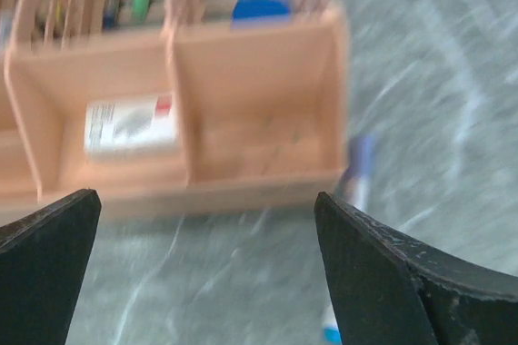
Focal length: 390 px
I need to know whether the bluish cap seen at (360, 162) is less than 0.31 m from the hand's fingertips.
Yes
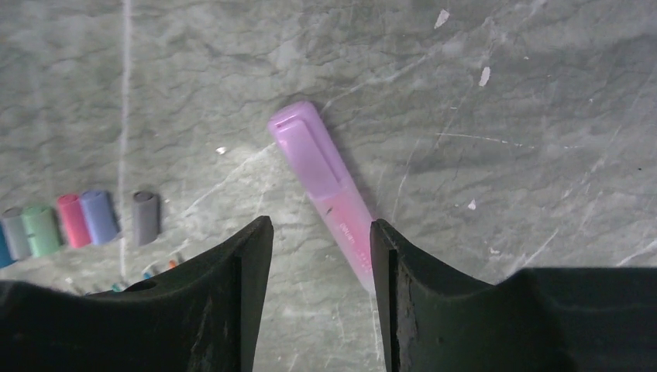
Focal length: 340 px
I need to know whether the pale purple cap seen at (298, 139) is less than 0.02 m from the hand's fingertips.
No
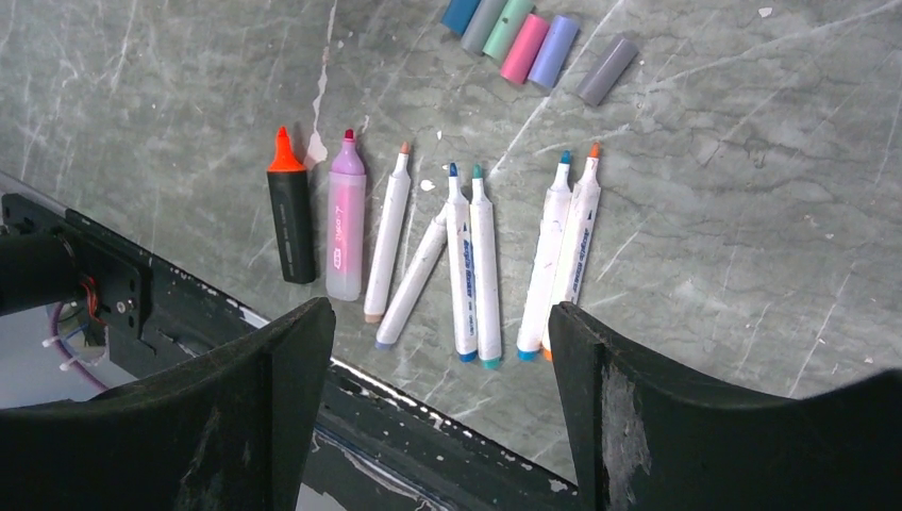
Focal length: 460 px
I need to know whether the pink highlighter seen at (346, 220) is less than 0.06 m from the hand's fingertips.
No
